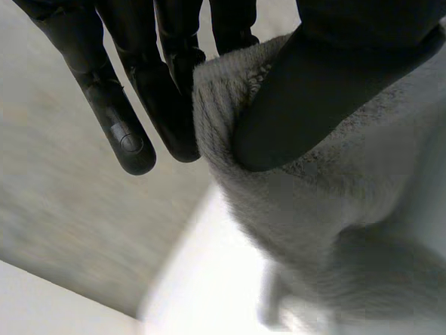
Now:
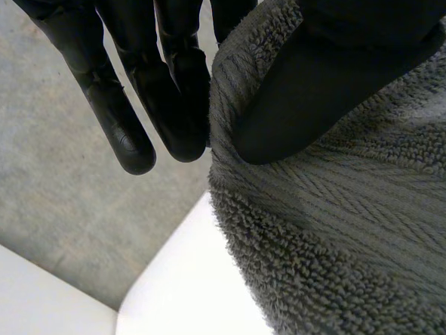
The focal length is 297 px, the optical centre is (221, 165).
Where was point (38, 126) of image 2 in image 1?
[56, 175]
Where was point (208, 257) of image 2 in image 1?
[207, 263]
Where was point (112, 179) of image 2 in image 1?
[121, 210]
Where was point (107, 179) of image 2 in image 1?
[117, 211]
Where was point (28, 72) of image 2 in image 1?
[44, 133]
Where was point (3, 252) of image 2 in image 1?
[39, 281]
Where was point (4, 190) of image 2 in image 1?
[34, 230]
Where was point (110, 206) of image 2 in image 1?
[121, 232]
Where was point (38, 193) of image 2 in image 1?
[61, 229]
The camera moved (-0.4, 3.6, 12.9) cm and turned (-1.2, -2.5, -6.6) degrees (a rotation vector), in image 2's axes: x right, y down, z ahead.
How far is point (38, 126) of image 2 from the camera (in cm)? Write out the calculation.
Match in image 1: (56, 175)
Lens distortion: small
Without the rotation = (56, 175) rotated by (1.2, 2.5, 6.6) degrees = (73, 151)
Disparity in x = 73 - 38 = 35 px
Pixels from centre = 73 - 221 = -148 px
Depth = (focal length · move right - pixels from centre · move ahead) / disparity = (297 · (-0.4) - (-148) · 12.9) / 35 = (-118.8 - (-1909.2)) / 35 = 1790.4 / 35 = 51.2 cm
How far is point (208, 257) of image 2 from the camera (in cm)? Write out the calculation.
Match in image 1: (207, 263)
Lens distortion: small
Without the rotation = (207, 263) rotated by (1.2, 2.5, 6.6) degrees = (209, 254)
Disparity in y = 254 - 257 = -3 px, too small to triangulate
Depth by eye ≈ 40.9 cm
